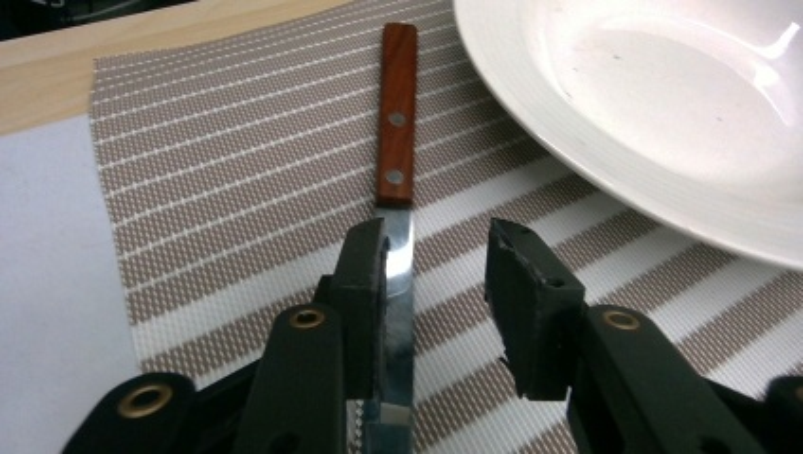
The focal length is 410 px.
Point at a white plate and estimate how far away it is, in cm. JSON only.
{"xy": [650, 87], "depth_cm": 17.8}
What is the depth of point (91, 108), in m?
0.163
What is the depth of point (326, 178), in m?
0.151
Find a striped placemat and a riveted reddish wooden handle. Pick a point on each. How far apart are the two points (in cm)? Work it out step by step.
Striped placemat: at (235, 118), depth ≈ 16.3 cm
Riveted reddish wooden handle: at (400, 36), depth ≈ 18.3 cm
Gap across the image ≈ 7.8 cm
Depth gap = 18.3 - 16.3 = 2.0 cm
Straight-line distance = √(gap across the image² + depth gap²) = √(7.8² + 2.0²) = 8.1 cm
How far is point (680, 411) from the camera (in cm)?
5.0
